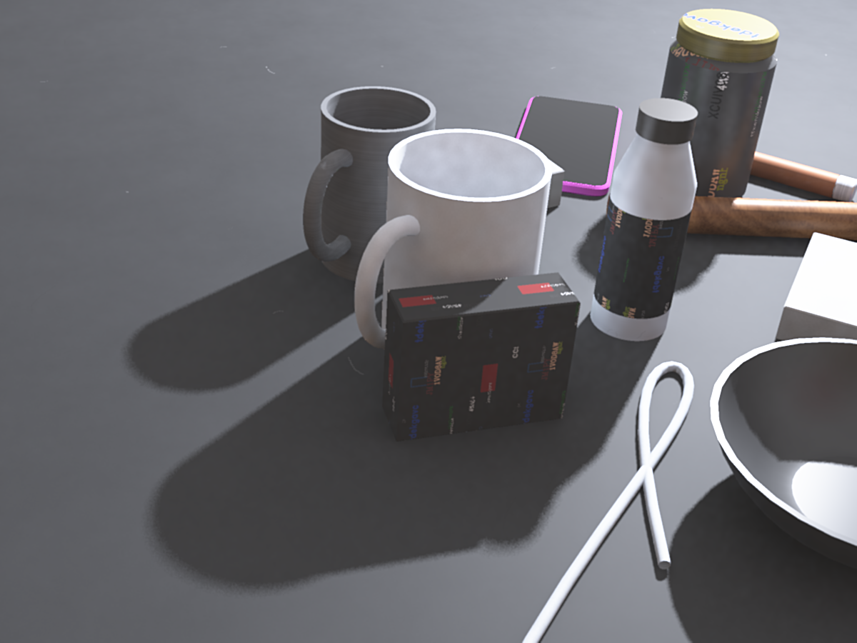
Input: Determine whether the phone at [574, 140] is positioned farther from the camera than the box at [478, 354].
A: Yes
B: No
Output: A
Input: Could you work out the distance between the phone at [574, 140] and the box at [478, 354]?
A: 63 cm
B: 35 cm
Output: B
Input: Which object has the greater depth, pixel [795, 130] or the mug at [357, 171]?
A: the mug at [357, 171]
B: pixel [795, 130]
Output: B
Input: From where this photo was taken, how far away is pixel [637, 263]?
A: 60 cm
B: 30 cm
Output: A
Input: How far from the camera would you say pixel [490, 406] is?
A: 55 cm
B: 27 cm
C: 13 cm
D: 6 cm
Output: A
